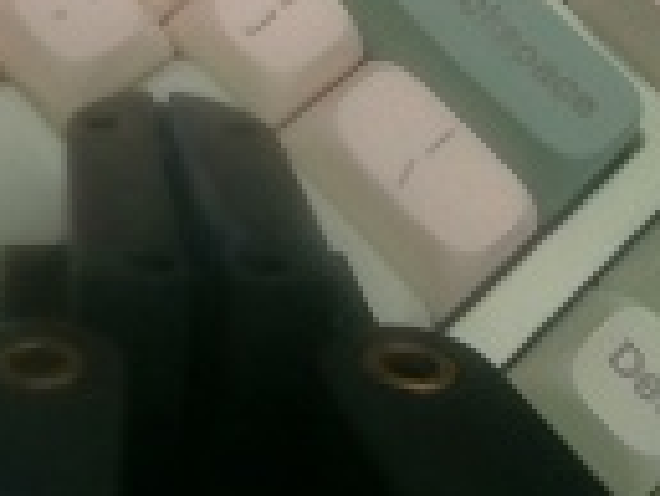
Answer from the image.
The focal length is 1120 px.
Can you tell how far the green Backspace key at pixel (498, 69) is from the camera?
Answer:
13.4 centimeters.
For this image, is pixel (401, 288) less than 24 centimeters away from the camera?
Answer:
Yes.
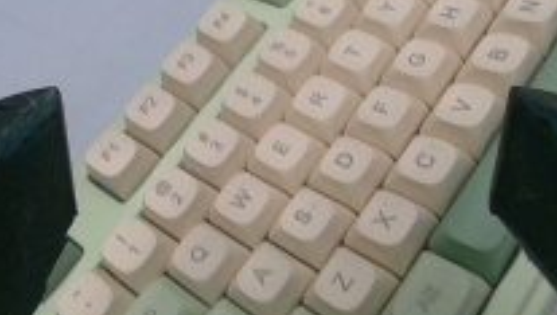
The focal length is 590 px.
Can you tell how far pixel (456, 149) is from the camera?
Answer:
15.0 centimeters.
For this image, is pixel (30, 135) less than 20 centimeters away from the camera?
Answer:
Yes.
